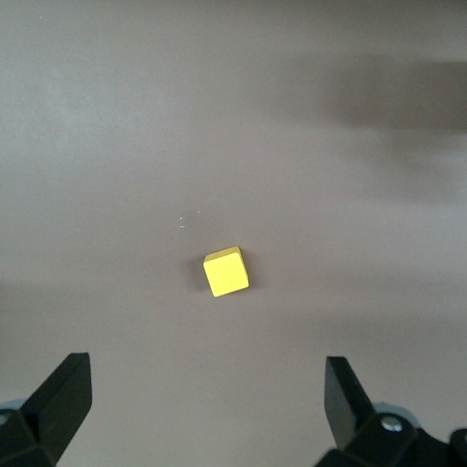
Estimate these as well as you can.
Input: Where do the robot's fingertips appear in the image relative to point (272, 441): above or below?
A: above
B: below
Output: A
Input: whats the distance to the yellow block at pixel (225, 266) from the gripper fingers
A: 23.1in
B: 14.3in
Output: B
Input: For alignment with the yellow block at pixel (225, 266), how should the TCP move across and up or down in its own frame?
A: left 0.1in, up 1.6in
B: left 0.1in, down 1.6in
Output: B
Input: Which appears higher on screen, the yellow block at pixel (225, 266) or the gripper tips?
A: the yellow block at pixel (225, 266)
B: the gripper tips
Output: A
